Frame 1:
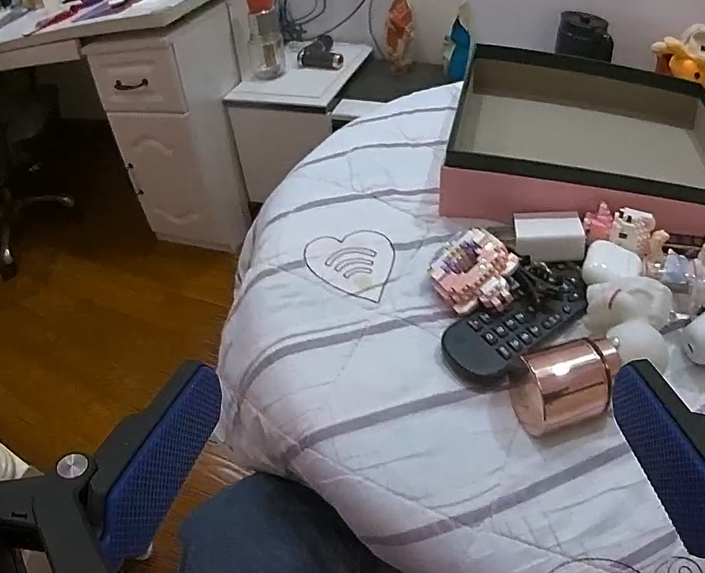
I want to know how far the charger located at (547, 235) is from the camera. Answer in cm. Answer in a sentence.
It's about 30.5 cm away.
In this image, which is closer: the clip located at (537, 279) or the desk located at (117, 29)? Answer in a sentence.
I'd say the clip.
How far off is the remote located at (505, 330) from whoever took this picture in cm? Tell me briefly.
Roughly 27.2 cm from the viewpoint.
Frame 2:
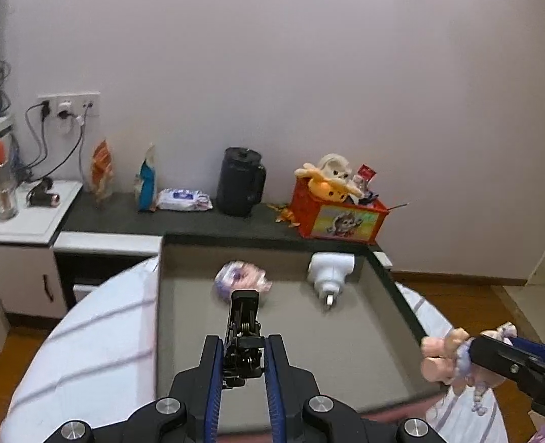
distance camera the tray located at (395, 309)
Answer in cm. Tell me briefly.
Roughly 35.6 cm from the viewpoint.
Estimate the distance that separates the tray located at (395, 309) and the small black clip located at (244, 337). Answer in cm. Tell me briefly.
Around 29.7 cm, point to point.
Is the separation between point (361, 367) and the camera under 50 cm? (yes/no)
Yes
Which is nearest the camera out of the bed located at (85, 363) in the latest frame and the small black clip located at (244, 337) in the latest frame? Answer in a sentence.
The small black clip is in front.
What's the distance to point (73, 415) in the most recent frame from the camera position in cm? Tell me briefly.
18.3 cm, roughly.
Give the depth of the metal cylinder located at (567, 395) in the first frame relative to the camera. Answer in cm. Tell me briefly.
About 21.8 cm.
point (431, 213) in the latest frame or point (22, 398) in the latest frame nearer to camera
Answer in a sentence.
Point (22, 398) in the latest frame is closer to the camera.
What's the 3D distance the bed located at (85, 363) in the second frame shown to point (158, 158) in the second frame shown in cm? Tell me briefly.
Roughly 96.4 cm.
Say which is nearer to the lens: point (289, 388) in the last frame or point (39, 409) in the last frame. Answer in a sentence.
That would be point (289, 388) in the last frame.
